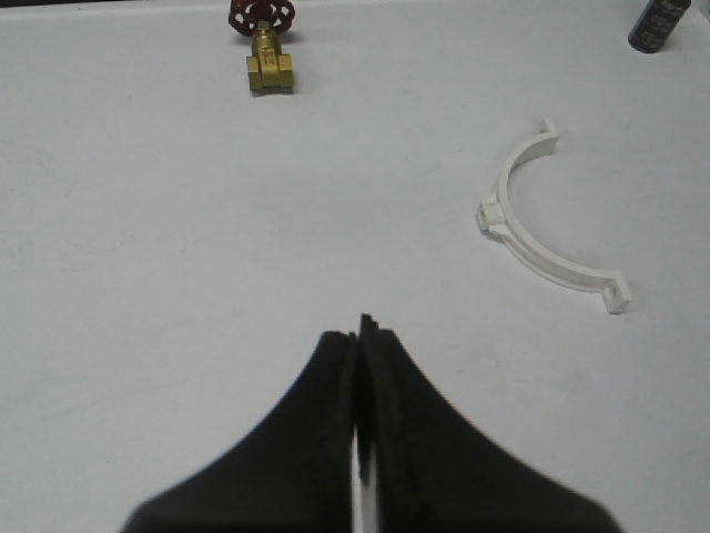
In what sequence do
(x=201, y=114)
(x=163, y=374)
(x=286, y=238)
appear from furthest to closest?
(x=201, y=114), (x=286, y=238), (x=163, y=374)

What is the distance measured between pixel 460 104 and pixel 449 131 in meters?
0.031

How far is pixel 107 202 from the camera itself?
366mm

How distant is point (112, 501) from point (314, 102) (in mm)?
297

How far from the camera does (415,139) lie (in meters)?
0.413

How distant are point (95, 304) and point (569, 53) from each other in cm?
42.1

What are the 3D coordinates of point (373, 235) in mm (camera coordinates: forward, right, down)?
(365, 12, -4)

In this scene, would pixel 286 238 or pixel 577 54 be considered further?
pixel 577 54

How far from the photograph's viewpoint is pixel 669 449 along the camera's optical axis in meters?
0.303

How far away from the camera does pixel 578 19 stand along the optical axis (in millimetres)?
499

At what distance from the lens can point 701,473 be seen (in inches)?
11.69

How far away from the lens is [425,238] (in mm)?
367

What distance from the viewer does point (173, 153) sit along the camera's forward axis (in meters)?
0.391

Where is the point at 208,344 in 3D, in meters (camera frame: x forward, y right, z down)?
(0.319, -0.087, 0.060)

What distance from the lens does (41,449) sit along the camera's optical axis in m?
0.285

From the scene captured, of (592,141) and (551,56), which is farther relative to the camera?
(551,56)

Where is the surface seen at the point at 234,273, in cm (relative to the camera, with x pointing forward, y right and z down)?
(34.4, -7.7, 2.0)

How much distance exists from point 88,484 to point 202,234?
0.507ft

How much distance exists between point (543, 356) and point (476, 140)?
17.2 cm

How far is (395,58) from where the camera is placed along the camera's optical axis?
458 millimetres

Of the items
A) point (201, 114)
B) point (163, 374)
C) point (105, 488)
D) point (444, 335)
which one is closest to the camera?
point (105, 488)

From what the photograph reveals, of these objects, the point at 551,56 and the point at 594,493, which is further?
the point at 551,56

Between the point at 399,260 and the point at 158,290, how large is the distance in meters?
0.153
